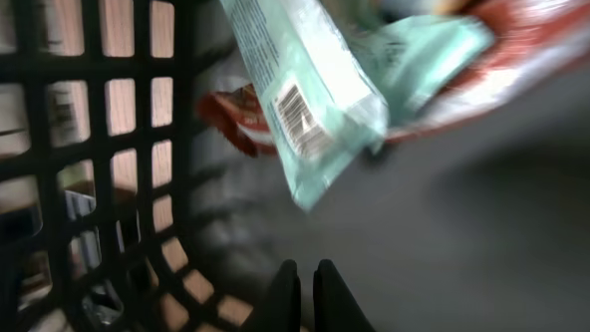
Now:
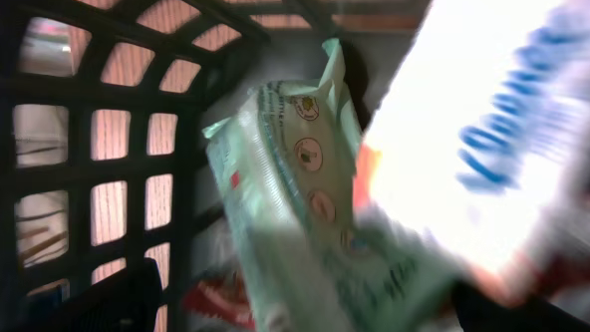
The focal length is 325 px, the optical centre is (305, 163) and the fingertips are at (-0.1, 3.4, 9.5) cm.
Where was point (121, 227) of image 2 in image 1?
[130, 49]
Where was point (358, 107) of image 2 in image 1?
out of view
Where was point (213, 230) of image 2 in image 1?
[214, 70]
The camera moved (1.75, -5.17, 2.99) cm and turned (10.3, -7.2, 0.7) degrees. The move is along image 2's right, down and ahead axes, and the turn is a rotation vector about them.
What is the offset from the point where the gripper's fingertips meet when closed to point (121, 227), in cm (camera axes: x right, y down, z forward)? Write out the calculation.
In image 1: (130, 49)
Lens distortion: small
Corrected for the turn = (130, 49) rotated by (-10.3, 7.2, -0.7) degrees = (185, 117)
Disparity in y = 117 − 227 = -110 px
Pixels from centre = 117 − 163 = -46 px
Depth = (focal length × move down − pixels from centre × move ahead) ÷ disparity = (325 × (-5.17) − (-46) × 2.99) ÷ (-110) = (-1680.25 − (-137.54)) ÷ (-110) = -1542.71 ÷ (-110) = 14.0 cm
Right of the camera ≈ -8.1 cm
Down from the camera ≈ 2.8 cm
Offset = (right, down, depth) − fingertips = (-8.1, 2.8, 14.0) − (-0.1, 3.4, 9.5) = (-8.0, -0.6, 4.5) cm
If I closed now, would that point be between the fingertips? no
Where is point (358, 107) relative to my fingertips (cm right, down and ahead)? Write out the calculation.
In image 1: out of view, so can't triangulate
Estimated depth ≈ 12.6 cm
Right of the camera = (x − centre x) × depth ÷ focal length = (358 − 305) × 12.6 ÷ 325 = 2.1 cm
Down from the camera = (y − centre y) × depth ÷ focal length = (107 − 163) × 12.6 ÷ 325 = -2.2 cm
Offset = (right, down, depth) − fingertips = (2.1, -2.2, 12.6) − (-0.1, 3.4, 9.5) = (2.2, -5.6, 3.1) cm
If I closed now, would that point be between the fingertips? no
